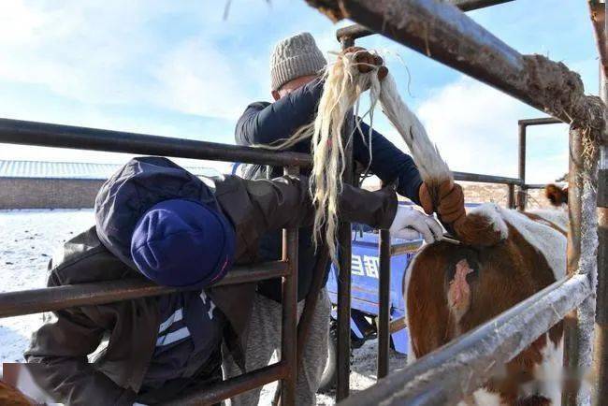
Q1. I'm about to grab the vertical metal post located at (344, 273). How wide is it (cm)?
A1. about 4.1 centimeters

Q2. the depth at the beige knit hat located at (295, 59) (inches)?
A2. about 89.2 inches

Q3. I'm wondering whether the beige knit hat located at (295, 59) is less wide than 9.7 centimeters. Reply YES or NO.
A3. NO

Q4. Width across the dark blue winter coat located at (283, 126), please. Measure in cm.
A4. about 59.5 centimeters

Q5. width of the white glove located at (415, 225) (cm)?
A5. about 10.3 centimeters

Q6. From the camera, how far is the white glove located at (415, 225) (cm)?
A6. about 215.0 centimeters

